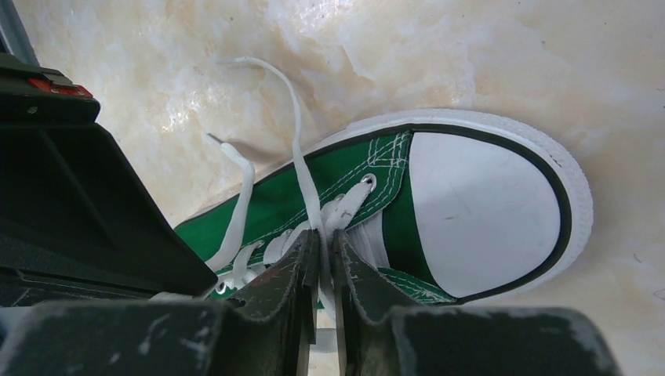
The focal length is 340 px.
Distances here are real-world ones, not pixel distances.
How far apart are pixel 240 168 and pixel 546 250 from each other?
0.184m

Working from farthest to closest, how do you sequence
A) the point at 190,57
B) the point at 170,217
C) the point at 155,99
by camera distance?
1. the point at 170,217
2. the point at 155,99
3. the point at 190,57

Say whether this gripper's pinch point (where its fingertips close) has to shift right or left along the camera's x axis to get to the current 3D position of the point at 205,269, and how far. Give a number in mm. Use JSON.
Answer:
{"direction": "left", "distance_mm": 47}

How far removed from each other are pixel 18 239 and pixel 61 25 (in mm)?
305

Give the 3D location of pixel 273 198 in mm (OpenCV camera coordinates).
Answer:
(-32, 4, 184)

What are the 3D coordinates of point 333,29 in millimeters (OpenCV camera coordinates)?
(0, -84, 177)

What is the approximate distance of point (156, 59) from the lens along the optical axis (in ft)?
0.820

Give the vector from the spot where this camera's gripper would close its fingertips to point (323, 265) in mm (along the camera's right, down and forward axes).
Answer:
(0, 10, -9)

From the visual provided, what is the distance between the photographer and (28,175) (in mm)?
112

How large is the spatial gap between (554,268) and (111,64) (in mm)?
333

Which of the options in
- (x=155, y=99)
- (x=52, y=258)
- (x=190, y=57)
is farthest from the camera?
(x=155, y=99)

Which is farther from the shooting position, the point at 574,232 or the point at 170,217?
the point at 170,217

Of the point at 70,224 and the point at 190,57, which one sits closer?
the point at 70,224

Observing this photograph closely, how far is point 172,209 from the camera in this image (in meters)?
0.284

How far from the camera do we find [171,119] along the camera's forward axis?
258 mm

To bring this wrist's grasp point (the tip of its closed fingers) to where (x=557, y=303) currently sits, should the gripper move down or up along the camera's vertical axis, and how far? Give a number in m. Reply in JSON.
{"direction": "down", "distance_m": 0.032}

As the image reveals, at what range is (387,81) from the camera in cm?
17.0

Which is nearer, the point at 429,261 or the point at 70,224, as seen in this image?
the point at 70,224

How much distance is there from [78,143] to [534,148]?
0.550 ft

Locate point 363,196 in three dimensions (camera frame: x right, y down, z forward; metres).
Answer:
(0.013, 0.002, 0.144)

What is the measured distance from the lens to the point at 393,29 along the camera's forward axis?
6.39 inches

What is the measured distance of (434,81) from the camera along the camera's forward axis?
15.9 cm

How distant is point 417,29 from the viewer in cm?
15.7

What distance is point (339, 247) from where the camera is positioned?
12.2 cm

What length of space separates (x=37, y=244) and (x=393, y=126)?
0.423ft

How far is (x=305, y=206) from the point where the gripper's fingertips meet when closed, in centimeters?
2.6

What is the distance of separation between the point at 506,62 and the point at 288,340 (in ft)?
0.461
